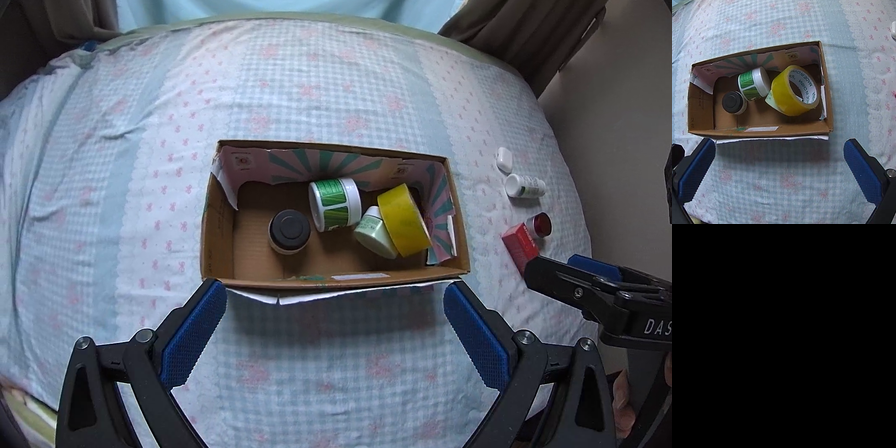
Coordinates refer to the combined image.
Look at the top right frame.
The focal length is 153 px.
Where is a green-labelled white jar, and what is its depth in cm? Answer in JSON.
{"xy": [753, 84], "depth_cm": 31.8}
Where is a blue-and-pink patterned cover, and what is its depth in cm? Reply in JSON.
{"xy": [778, 1], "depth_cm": 41.7}
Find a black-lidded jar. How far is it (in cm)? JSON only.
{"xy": [733, 102], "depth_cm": 34.3}
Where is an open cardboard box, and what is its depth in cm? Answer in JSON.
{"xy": [693, 108], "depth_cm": 33.6}
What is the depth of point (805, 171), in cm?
31.8
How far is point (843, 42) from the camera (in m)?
0.342
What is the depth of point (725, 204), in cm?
34.6
